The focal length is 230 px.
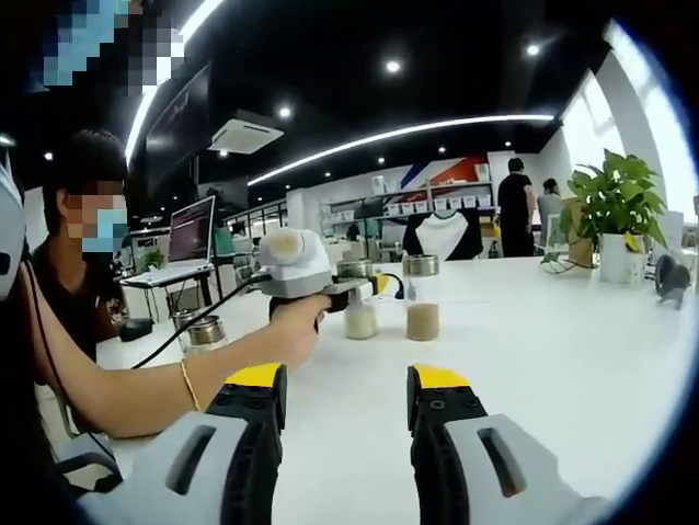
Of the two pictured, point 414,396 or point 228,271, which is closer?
point 414,396

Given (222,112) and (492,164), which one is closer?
(222,112)

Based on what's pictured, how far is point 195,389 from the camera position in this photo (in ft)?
0.473

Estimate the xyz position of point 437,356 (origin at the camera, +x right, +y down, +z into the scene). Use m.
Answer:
(0.114, 0.121, 0.266)

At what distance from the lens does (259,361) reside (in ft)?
0.617

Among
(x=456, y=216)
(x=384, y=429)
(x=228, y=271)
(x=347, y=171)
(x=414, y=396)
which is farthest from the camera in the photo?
(x=347, y=171)

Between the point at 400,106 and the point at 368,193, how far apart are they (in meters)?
2.539

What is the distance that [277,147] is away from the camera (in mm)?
3949

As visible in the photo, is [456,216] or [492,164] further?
[492,164]

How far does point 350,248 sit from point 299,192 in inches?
104.84

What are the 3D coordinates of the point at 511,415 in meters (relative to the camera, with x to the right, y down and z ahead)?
(0.143, 0.134, 0.131)

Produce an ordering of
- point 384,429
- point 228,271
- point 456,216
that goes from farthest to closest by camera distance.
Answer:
point 228,271
point 456,216
point 384,429

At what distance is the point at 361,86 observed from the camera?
8.002ft

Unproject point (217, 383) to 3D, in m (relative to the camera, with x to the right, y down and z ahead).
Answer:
(-0.116, 0.106, 0.159)

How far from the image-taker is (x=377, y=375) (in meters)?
0.249

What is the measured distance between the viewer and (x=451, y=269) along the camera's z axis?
0.830m

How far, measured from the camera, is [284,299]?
24.0cm

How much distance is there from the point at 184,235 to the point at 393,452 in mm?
953

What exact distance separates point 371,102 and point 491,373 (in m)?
3.695

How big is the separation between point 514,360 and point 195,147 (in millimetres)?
918

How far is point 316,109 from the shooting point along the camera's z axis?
290.9cm

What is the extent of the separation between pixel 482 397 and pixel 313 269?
0.221m

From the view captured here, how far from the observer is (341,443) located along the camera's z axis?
0.484 feet
